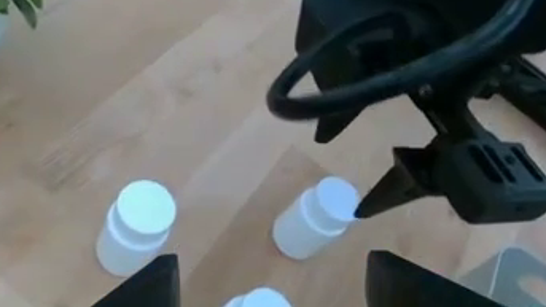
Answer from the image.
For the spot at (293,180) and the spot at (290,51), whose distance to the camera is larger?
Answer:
the spot at (290,51)
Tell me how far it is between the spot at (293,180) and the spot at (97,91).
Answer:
179 mm
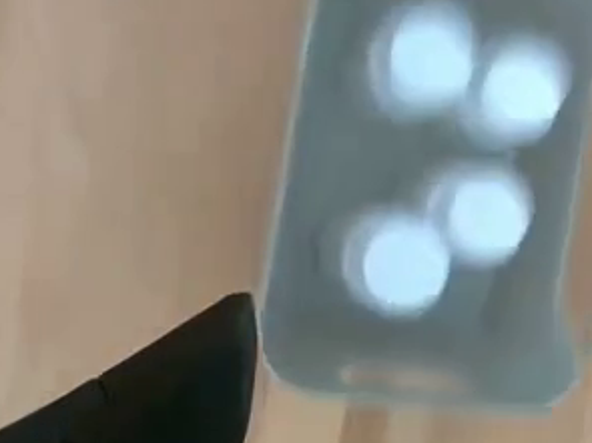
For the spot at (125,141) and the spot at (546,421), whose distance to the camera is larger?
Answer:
the spot at (546,421)
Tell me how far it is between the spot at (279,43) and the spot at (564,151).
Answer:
152 mm
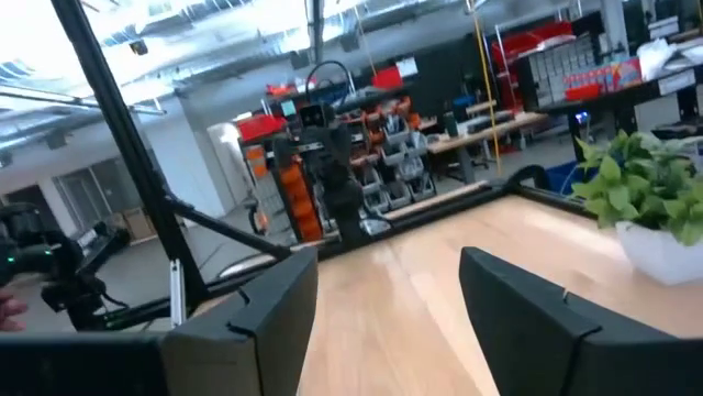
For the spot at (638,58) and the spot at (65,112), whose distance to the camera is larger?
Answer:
the spot at (65,112)
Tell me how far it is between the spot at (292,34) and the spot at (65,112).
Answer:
3283 mm
